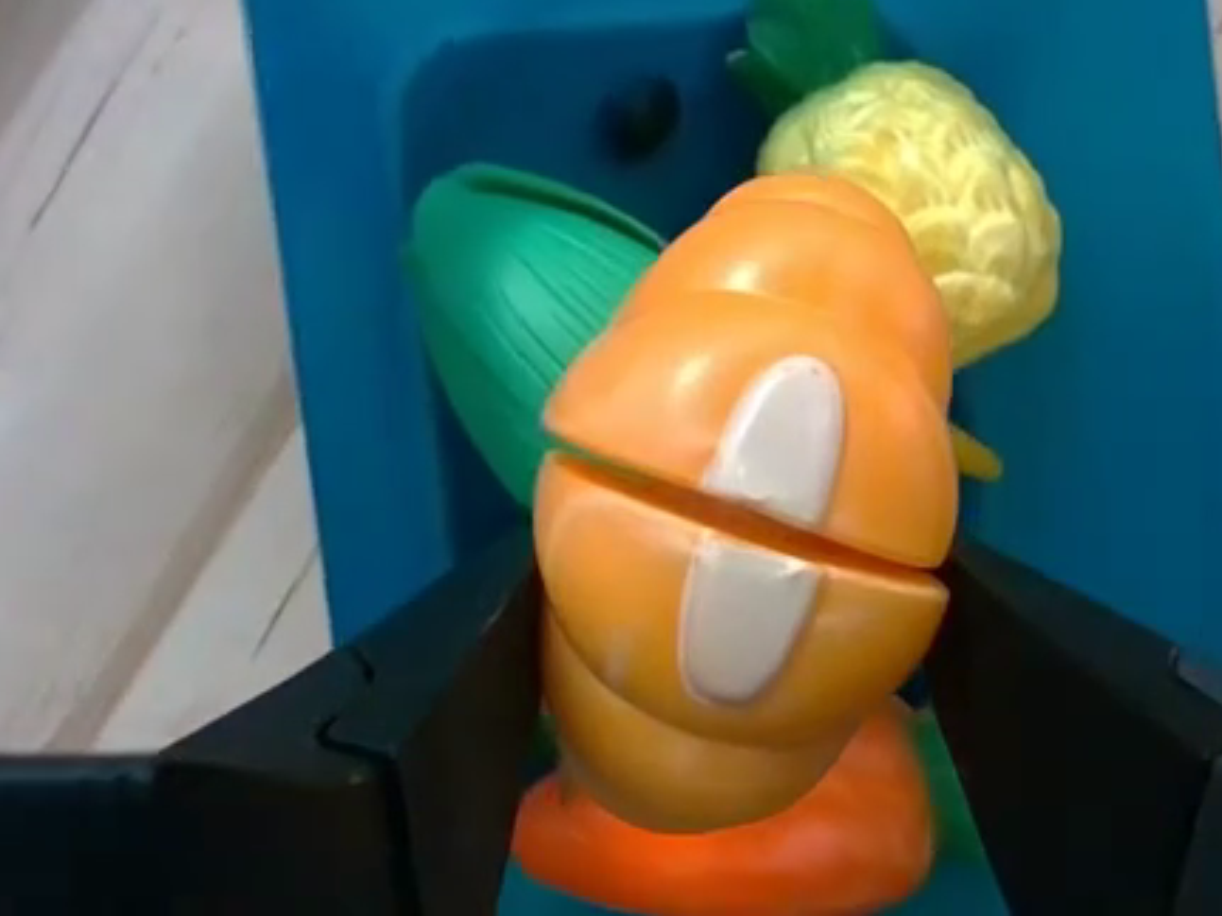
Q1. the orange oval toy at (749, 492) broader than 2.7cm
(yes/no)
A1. yes

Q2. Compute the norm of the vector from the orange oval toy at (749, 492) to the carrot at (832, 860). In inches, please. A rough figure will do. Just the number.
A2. 3

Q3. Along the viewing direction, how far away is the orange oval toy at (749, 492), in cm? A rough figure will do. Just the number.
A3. 8

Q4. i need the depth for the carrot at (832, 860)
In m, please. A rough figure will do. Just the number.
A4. 0.14

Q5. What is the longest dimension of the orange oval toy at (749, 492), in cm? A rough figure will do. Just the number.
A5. 6

